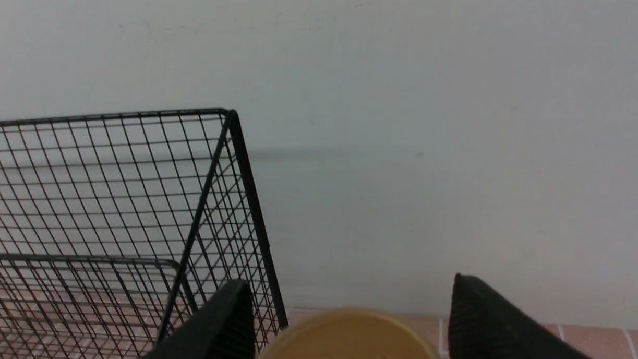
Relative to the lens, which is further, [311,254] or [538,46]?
[311,254]

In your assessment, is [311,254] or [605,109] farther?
[311,254]

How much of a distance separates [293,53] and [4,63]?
0.250 meters

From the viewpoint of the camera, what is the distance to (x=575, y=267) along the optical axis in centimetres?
39.9

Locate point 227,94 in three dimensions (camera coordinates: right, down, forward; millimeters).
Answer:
(-71, -66, 373)

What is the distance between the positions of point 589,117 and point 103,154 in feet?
1.294

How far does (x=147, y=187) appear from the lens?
43.7 cm

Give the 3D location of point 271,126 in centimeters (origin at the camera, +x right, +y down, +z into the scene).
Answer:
(-3.8, -4.3, 37.9)

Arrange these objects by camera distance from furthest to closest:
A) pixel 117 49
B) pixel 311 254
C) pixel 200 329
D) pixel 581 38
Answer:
pixel 311 254
pixel 117 49
pixel 581 38
pixel 200 329

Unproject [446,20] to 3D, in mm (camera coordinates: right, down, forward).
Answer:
(83, -104, 310)

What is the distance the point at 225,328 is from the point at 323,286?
38.7cm

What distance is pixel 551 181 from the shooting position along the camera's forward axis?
0.356m

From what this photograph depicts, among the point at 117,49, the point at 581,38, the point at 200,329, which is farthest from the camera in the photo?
the point at 117,49

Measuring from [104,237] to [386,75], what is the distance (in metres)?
0.332

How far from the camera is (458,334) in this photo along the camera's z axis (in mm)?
108

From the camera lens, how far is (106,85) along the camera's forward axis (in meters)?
0.393

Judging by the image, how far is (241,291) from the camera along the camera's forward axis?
0.107m

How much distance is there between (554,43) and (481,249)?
186 mm

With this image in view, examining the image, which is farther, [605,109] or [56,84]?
[56,84]

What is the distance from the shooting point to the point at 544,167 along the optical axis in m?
0.351

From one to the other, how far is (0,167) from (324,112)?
1.088 feet

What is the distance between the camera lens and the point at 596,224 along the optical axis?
37.0cm

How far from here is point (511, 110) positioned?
0.332 m
